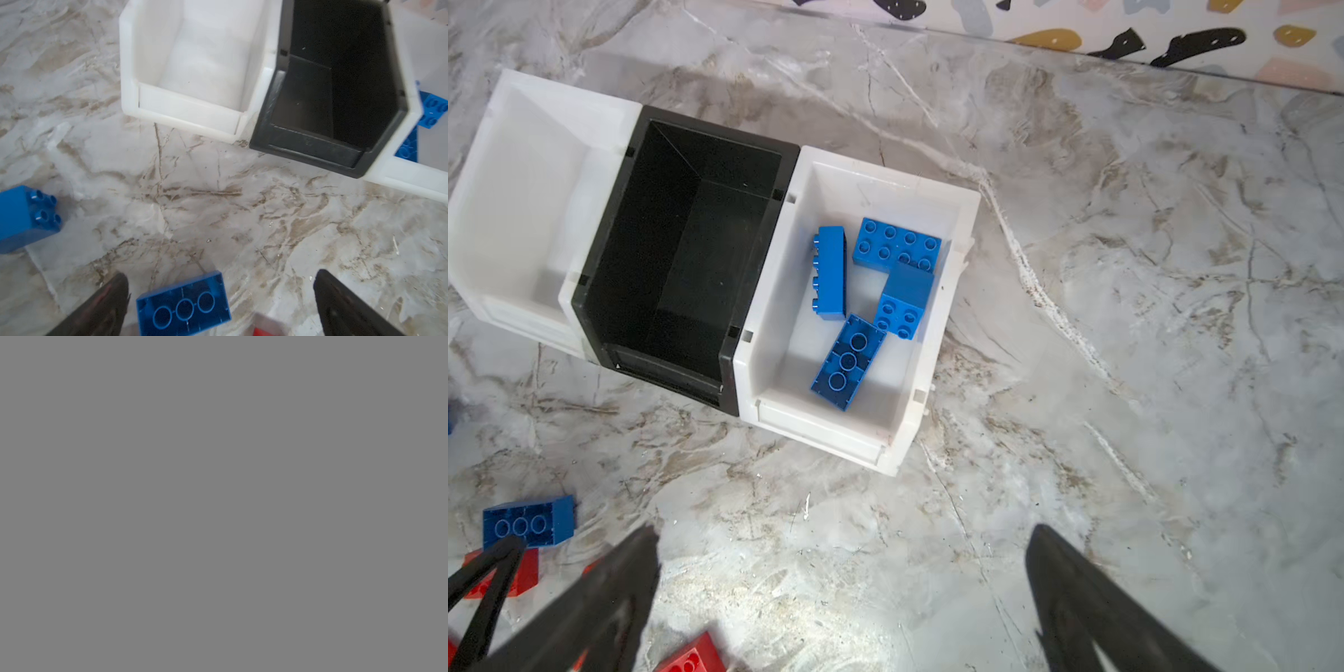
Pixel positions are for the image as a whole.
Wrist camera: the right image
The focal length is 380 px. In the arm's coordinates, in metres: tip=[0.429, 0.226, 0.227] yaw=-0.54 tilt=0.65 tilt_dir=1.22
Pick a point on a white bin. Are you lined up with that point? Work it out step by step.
White bin: at (837, 441)
Where the gripper would land if it went straight down: (873, 454)
Gap right in the picture ≈ -0.025 m
Gap up in the picture ≈ 0.007 m
Picture right, in the arm's axes = (cos(yaw), sin(yaw)) = (cos(-0.54), sin(-0.54)) = (0.858, -0.514)
Picture up, in the arm's axes = (-sin(yaw), cos(yaw)) = (0.514, 0.858)
Move = gap right · picture right + gap up · picture up = -0.025 · (0.858, -0.514) + 0.007 · (0.514, 0.858) = (-0.018, 0.019) m
New position = tip + move = (0.429, 0.226) + (-0.018, 0.019) = (0.411, 0.245) m
Distance to move = √((-0.018)² + 0.019²) = 0.026 m
Lined up (within 0.02 m)? 0.026 ≥ 0.02, so no
